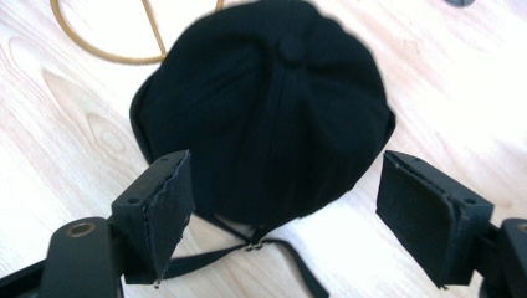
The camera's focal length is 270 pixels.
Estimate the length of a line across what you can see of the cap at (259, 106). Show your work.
Real size ≈ 15.5 cm
Edge pixels: (184, 31), (345, 192)
Size in pixels = √((345 − 184)² + (192 − 31)²) = 228 px
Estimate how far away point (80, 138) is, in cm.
22.8
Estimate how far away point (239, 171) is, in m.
0.166
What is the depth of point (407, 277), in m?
0.233
